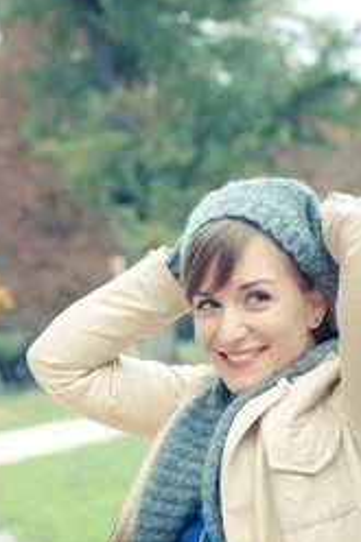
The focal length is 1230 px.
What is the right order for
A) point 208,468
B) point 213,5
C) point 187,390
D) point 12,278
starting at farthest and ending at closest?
point 12,278 → point 213,5 → point 187,390 → point 208,468

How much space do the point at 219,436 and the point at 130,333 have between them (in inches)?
26.7

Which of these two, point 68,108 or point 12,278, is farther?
point 12,278

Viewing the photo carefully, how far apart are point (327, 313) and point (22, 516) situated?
836 centimetres

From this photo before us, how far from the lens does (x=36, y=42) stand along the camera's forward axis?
25.2 meters

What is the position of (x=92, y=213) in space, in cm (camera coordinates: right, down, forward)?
(-243, -160, 3449)

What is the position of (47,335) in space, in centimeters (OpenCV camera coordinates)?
(-34, 16, 312)

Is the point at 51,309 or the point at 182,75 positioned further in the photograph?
the point at 51,309

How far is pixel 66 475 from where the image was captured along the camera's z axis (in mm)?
12715

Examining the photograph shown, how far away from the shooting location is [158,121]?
2409cm

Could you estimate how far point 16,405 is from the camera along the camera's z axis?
29.0m

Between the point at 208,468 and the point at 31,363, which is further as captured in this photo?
the point at 31,363

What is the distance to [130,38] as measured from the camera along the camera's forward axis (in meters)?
23.9

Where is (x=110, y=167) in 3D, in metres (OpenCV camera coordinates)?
(-1.31, -1.92, 23.24)

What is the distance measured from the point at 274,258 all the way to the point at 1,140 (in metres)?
32.5

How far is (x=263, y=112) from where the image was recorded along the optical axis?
23.5 m

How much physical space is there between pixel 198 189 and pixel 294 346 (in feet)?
68.6

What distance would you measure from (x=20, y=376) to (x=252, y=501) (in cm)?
3838

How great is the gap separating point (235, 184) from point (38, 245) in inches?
1272

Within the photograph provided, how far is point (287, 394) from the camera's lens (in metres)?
2.45

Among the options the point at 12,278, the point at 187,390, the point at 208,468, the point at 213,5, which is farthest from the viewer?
the point at 12,278

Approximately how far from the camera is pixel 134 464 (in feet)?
41.0

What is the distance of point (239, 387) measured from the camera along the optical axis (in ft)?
8.53
